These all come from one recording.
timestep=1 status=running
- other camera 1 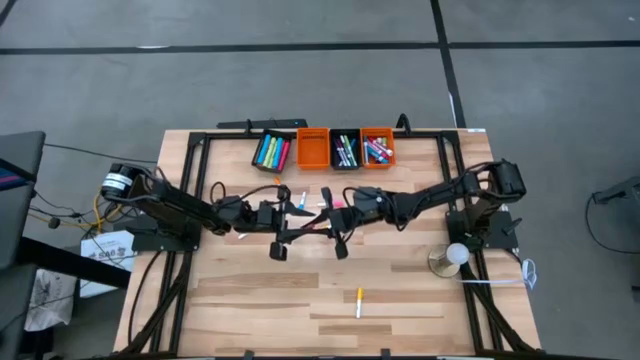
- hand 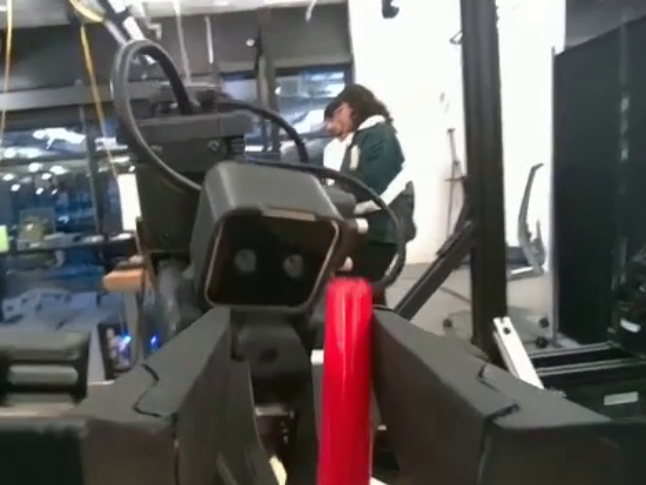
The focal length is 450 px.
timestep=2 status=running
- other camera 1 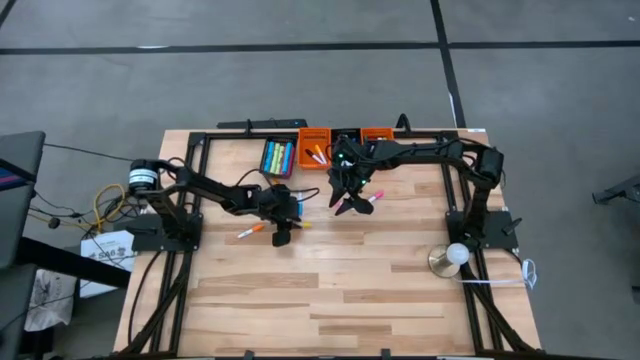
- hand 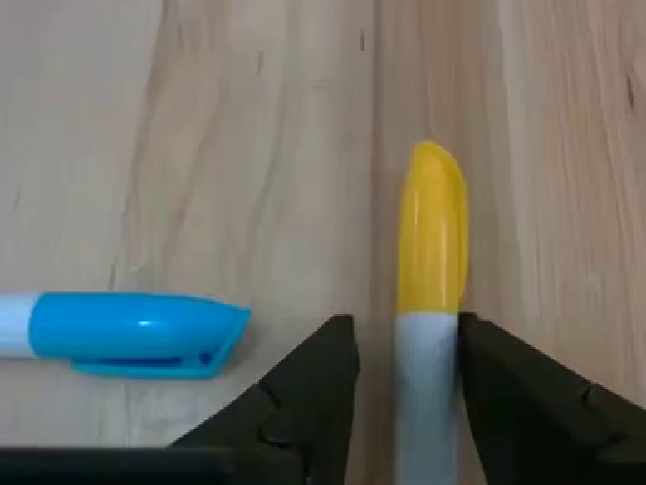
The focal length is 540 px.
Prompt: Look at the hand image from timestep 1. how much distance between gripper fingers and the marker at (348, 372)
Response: Approximately 0.7 inches

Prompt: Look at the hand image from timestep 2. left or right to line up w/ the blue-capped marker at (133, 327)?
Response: Left

